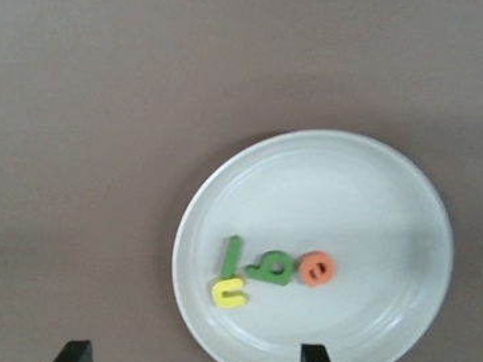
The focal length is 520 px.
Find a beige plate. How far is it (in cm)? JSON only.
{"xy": [364, 205], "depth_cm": 37.9}
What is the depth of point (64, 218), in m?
0.38
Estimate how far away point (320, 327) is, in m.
0.40
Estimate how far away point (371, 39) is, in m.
0.36
